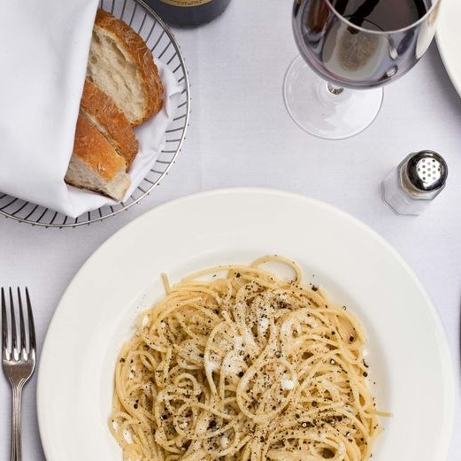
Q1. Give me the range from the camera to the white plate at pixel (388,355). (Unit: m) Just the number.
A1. 0.723

